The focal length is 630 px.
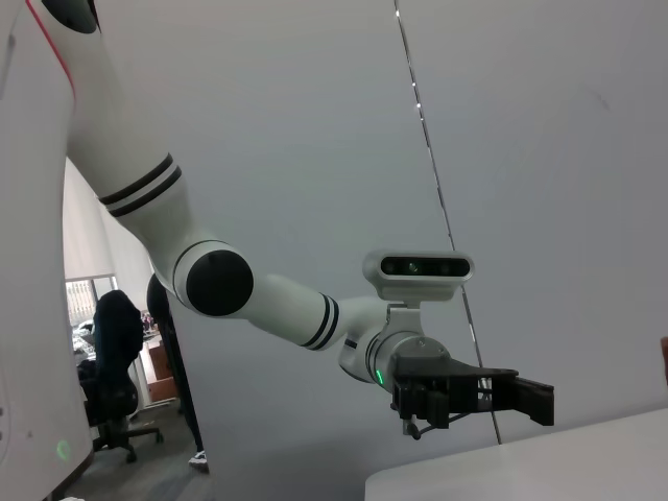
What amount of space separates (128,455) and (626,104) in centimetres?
338.8

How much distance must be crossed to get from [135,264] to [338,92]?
3997mm

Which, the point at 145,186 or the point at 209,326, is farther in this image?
the point at 209,326

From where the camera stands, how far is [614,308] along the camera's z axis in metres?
0.88

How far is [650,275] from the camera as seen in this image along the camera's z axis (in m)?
0.88

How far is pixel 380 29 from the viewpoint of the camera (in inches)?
34.45

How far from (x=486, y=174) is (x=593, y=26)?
0.820 feet

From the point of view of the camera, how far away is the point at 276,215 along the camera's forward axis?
871 mm

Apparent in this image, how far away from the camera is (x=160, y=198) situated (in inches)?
20.65

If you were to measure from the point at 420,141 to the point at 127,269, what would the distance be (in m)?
4.06

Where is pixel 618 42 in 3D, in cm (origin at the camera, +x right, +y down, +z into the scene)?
(38.1, -28.8, 87.9)

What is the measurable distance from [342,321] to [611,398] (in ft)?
1.59

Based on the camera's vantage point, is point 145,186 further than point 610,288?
No

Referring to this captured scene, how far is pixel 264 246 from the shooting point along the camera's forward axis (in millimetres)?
871

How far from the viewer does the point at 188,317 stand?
87.8 centimetres

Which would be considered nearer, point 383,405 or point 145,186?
point 145,186

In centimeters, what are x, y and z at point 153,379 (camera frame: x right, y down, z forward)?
(-140.7, 96.2, 477.7)

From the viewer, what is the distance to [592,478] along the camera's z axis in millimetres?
721

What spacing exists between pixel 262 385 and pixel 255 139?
0.34 meters

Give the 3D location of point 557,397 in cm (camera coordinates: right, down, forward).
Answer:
(30.3, 20.4, 89.0)

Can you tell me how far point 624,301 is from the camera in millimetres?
884
